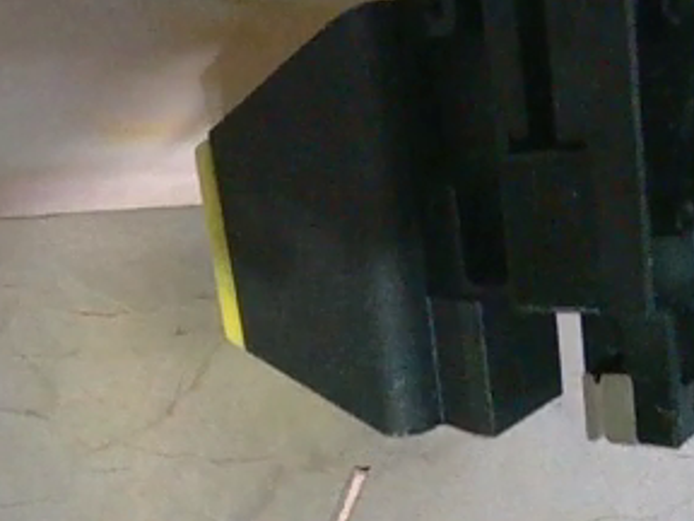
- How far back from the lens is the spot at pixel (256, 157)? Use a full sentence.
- Measured from the camera, the spot at pixel (256, 157) is 149 millimetres away.
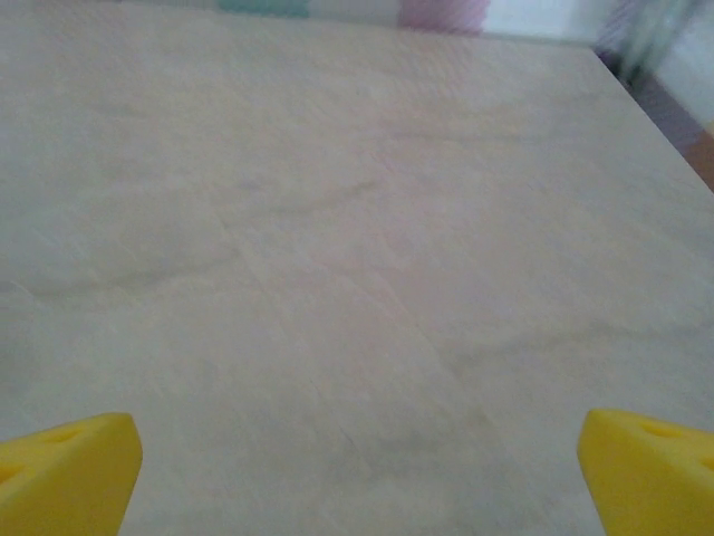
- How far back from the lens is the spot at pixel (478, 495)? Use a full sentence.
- Measured from the camera, the spot at pixel (478, 495) is 160 millimetres away.
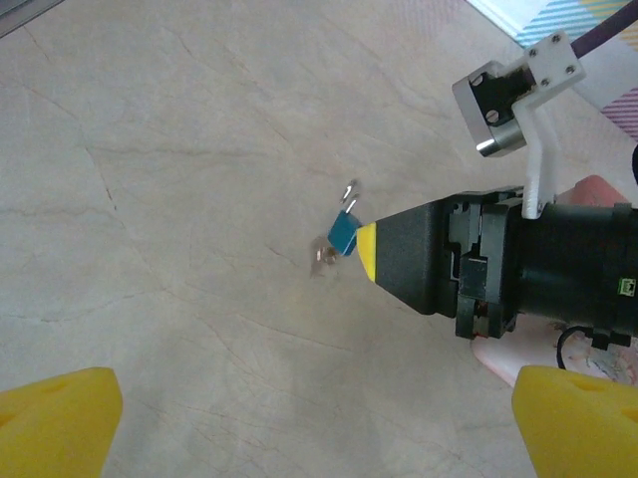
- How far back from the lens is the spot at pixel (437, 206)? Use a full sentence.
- Measured from the camera, the spot at pixel (437, 206) is 185 millimetres away.
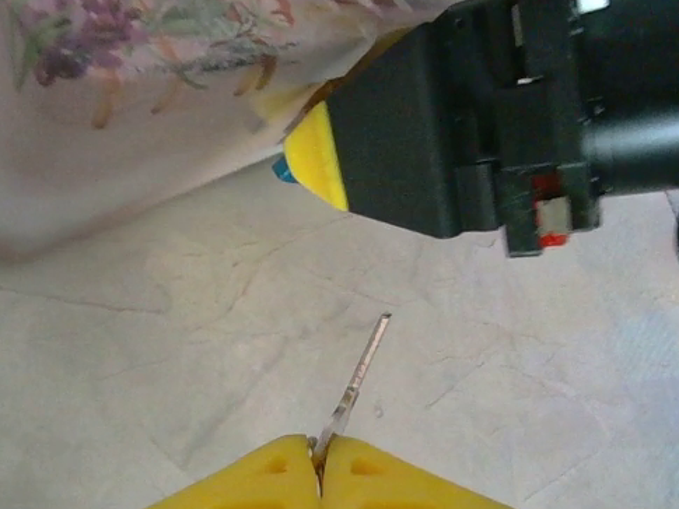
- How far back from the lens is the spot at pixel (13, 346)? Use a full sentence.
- Measured from the camera, the spot at pixel (13, 346) is 153 millimetres away.
